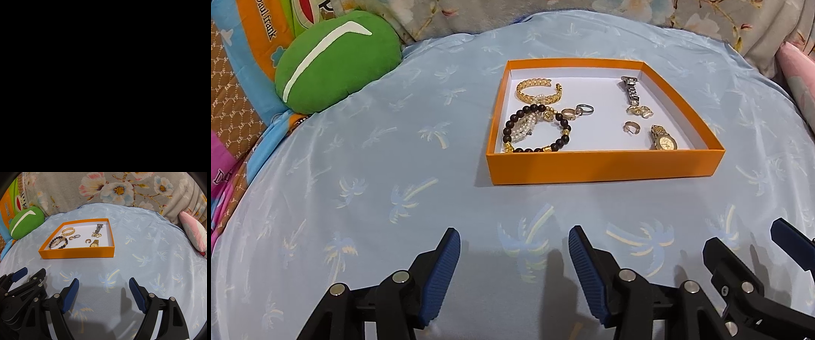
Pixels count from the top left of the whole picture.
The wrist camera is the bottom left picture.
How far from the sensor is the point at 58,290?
0.13 m

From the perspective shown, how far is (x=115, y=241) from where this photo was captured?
0.24 m

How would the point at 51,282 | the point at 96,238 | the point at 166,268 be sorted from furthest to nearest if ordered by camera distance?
the point at 96,238
the point at 166,268
the point at 51,282

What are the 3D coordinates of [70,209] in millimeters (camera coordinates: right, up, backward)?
(-255, 373, -481)

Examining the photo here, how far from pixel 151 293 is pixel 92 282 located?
104mm

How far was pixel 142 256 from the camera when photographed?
193 millimetres

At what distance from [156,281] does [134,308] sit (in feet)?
0.25

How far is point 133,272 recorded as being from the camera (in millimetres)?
159

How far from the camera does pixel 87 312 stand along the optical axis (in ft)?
0.34

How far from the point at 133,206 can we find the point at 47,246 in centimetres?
56.9

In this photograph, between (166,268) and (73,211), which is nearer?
(166,268)

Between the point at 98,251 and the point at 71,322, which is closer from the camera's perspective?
the point at 71,322

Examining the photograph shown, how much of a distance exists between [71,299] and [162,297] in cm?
15.7

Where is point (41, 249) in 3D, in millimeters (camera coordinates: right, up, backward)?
(-182, 26, -182)

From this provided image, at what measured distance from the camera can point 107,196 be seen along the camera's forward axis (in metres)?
0.41

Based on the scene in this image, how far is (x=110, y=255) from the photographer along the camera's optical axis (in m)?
0.18

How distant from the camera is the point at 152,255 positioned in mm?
195
